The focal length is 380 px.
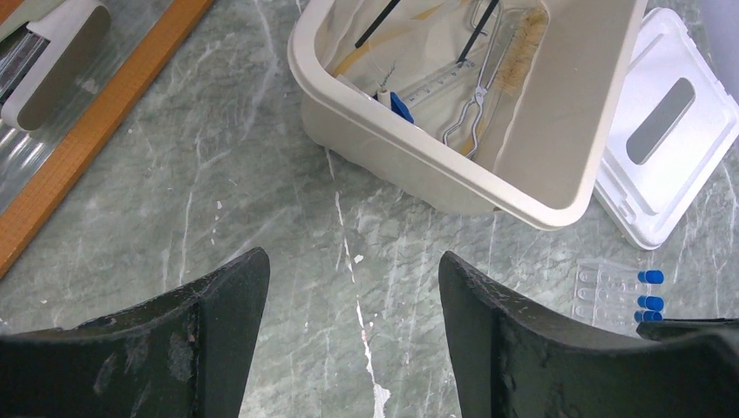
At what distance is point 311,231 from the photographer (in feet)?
1.097

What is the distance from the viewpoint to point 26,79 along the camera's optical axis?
9.58 inches

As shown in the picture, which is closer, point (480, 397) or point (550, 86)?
point (480, 397)

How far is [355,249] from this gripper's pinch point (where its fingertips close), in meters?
0.196

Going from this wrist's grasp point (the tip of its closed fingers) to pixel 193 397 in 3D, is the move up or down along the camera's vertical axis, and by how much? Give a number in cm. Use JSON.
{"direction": "down", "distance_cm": 2.5}

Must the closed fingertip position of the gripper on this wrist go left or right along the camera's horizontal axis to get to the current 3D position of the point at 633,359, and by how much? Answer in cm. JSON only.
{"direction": "right", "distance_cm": 3.7}

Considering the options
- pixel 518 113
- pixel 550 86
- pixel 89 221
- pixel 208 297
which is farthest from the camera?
pixel 518 113

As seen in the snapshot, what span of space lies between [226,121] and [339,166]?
4.16 inches

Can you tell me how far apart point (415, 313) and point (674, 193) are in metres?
0.371

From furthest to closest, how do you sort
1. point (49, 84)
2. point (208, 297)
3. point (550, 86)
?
point (550, 86) > point (49, 84) > point (208, 297)

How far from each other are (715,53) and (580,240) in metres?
0.415

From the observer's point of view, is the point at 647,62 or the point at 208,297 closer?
the point at 208,297

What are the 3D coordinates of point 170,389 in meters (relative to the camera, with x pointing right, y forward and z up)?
(-0.040, 0.076, -0.036)

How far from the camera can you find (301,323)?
12.68 inches

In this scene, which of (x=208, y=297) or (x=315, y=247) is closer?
(x=208, y=297)

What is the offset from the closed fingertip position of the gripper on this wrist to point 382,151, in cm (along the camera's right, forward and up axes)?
(1.6, 11.7, 5.9)

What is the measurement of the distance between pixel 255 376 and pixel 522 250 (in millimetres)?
290

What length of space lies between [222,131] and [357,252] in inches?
6.21

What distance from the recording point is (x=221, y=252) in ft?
1.016

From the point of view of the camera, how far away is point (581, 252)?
42.6 cm

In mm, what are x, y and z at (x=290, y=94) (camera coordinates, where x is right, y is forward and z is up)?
(-71, 343, 107)

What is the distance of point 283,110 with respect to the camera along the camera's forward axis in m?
0.339

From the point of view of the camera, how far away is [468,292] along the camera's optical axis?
0.343ft

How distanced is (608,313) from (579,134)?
0.856ft

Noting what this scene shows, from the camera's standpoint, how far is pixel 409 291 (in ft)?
1.168

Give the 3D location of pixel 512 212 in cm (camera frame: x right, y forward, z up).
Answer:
(9.1, 23.7, -0.1)

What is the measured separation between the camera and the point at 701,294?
480 mm
